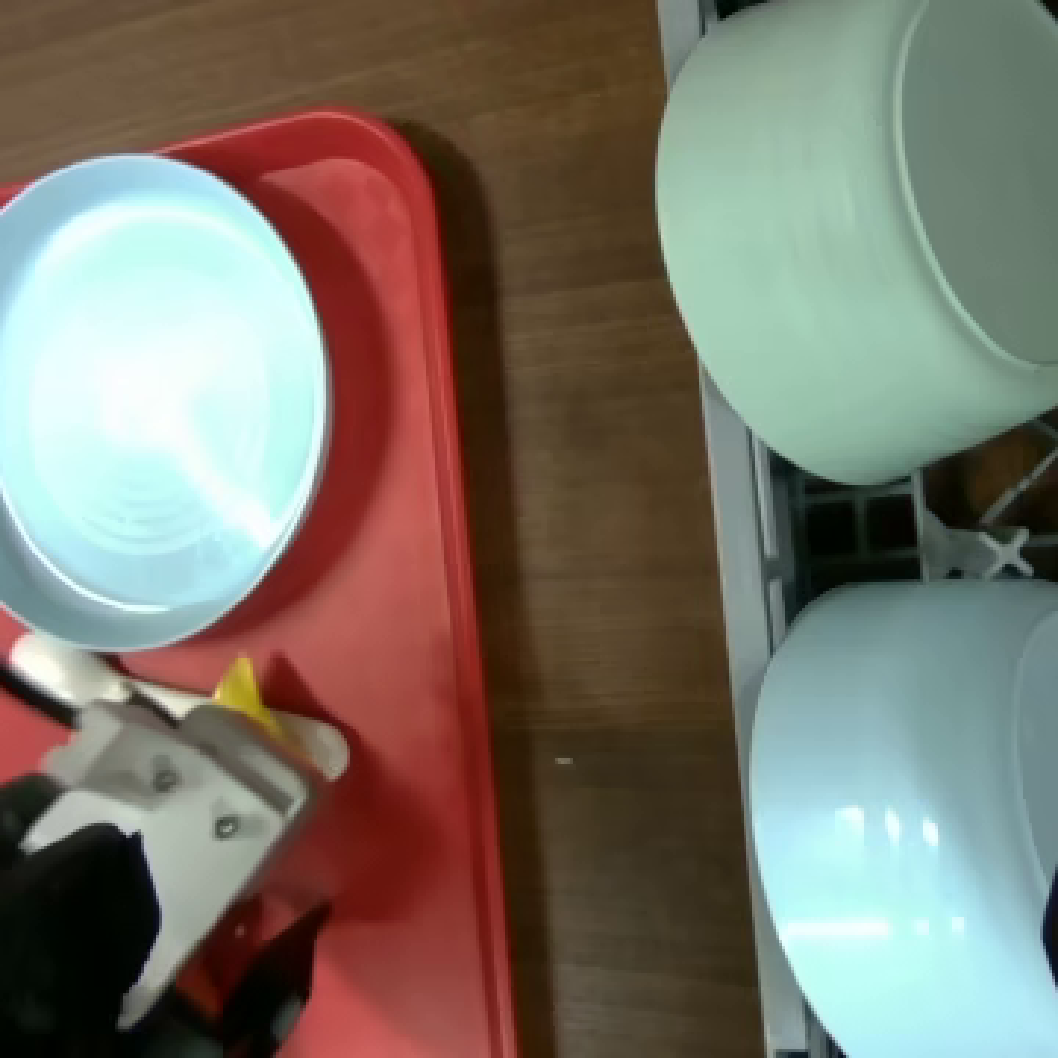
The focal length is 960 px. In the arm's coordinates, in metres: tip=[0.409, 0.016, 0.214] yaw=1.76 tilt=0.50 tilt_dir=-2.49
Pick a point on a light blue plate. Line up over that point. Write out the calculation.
Light blue plate: pixel (124, 383)
Going straight down, the gripper lands at: (721, 690)
Error right in the picture: about -0.244 m
Error up in the picture: about 0.094 m
Picture right, in the arm's axes = (cos(yaw), sin(yaw)) = (cos(1.76), sin(1.76)) = (-0.188, 0.982)
Picture up, in the arm's axes = (-sin(yaw), cos(yaw)) = (-0.982, -0.188)
Move = error right * picture right + error up * picture up = -0.244 * (-0.188, 0.982) + 0.094 * (-0.982, -0.188) = (-0.046, -0.257) m
Goal = tip + move = (0.409, 0.016) + (-0.046, -0.257) = (0.363, -0.241) m
Distance to move = sqrt((-0.046)^2 + (-0.257)^2) = 0.261 m
Lined up already (within 0.02 m)? 0.261 >= 0.02, so no
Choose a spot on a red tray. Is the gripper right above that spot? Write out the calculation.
Red tray: pixel (354, 627)
Going straight down, the gripper lands at: (721, 690)
Error right in the picture: about -0.144 m
Error up in the picture: about 0.001 m
Picture right, in the arm's axes = (cos(yaw), sin(yaw)) = (cos(1.76), sin(1.76)) = (-0.188, 0.982)
Picture up, in the arm's axes = (-sin(yaw), cos(yaw)) = (-0.982, -0.188)
Move = error right * picture right + error up * picture up = -0.144 * (-0.188, 0.982) + 0.001 * (-0.982, -0.188) = (0.026, -0.142) m
Goal = tip + move = (0.409, 0.016) + (0.026, -0.142) = (0.435, -0.126) m
Distance to move = sqrt(0.026^2 + (-0.142)^2) = 0.144 m
Lined up (within 0.02 m)? 0.144 >= 0.02, so no
